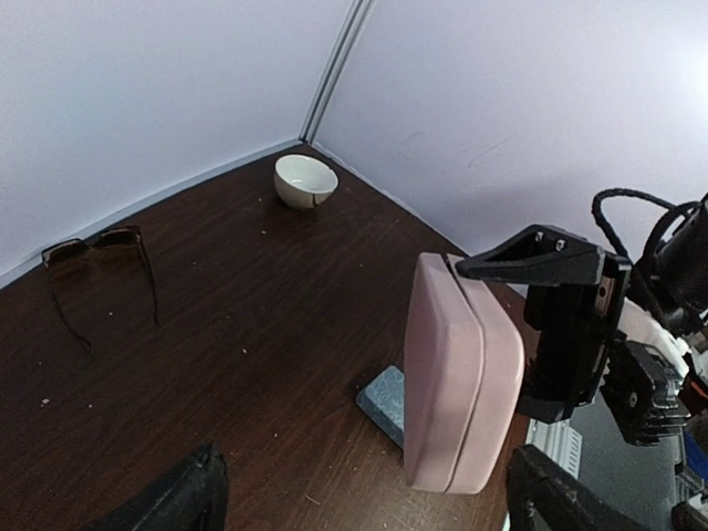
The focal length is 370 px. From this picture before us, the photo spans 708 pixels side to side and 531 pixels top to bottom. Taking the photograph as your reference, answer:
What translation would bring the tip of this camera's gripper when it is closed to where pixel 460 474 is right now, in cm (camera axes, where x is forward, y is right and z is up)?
(2.4, 3.4, -1.7)

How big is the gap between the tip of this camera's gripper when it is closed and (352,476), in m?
0.34

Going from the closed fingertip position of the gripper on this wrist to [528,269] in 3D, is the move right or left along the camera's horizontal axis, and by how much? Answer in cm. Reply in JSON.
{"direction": "right", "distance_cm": 8.3}

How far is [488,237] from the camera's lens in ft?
2.71

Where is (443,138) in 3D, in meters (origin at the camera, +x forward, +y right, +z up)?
(0.765, 0.173, 0.301)

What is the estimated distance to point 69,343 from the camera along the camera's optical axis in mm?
336

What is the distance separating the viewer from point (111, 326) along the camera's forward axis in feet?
1.24

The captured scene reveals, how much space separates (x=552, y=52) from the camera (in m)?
0.57

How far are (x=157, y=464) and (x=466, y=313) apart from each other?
1.143 feet

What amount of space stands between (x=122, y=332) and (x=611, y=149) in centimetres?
87.3

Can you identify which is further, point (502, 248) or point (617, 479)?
point (617, 479)

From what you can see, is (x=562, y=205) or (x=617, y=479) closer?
(x=617, y=479)

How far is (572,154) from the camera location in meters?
0.65

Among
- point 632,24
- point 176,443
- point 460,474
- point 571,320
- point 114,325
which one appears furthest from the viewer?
point 632,24

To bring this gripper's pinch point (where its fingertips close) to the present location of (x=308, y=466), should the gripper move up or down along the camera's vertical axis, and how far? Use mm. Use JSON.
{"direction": "down", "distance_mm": 157}

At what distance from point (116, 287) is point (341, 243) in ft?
1.23

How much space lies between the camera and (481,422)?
0.11 m

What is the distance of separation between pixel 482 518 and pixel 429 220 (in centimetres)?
65.4

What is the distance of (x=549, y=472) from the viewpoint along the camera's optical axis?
2.88 inches

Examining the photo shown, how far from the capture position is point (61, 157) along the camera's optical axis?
35.2 centimetres

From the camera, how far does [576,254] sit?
6.83 inches

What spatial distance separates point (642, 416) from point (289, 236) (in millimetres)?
563

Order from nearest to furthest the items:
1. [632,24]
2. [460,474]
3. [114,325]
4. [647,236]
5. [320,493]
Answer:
1. [460,474]
2. [320,493]
3. [114,325]
4. [632,24]
5. [647,236]

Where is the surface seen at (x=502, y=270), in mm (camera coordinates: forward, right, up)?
(181, 71, 3)

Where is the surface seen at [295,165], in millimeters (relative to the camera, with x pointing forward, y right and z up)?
(672, -127, 209)

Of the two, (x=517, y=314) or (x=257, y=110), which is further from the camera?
(x=517, y=314)

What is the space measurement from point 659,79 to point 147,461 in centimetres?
97.7
